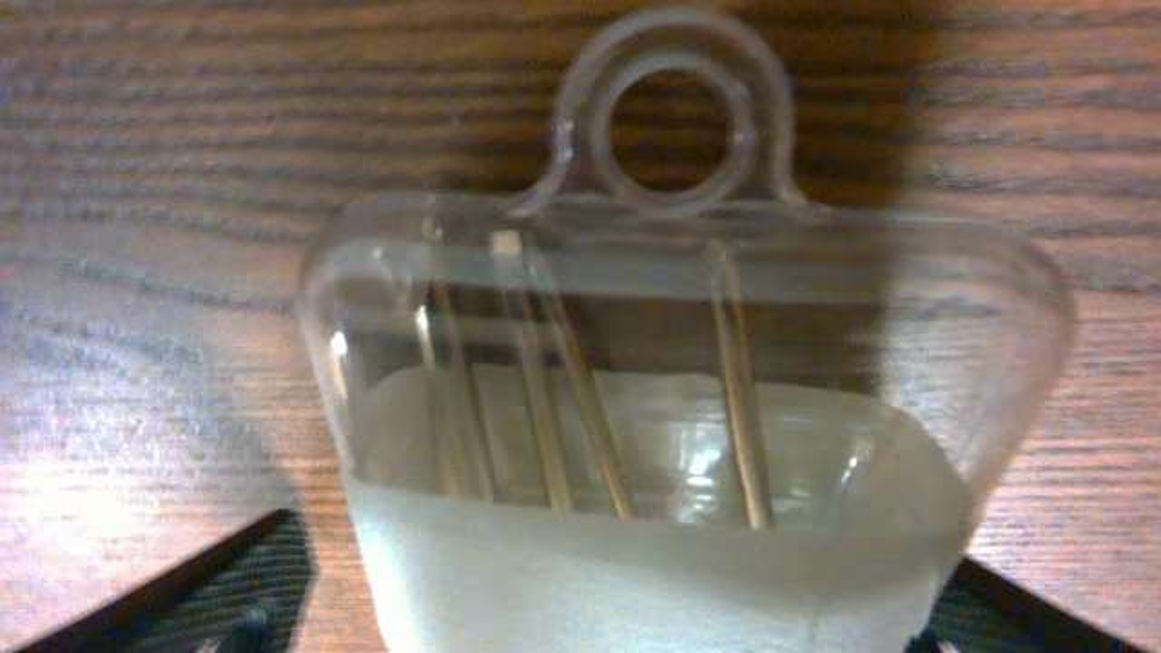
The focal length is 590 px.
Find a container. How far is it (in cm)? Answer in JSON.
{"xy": [682, 396], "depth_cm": 8.0}
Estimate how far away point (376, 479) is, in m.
0.089
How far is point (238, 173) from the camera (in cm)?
7.5
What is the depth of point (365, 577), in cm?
10.4
